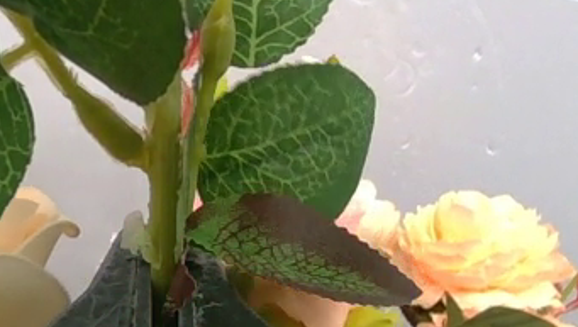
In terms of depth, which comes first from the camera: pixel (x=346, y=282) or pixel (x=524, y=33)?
pixel (x=346, y=282)
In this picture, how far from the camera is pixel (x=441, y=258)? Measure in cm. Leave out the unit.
31.8
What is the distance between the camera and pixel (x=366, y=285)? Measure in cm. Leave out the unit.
11.7
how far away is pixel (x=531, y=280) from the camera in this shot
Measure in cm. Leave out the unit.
31.5
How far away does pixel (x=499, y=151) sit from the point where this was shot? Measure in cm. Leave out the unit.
52.0
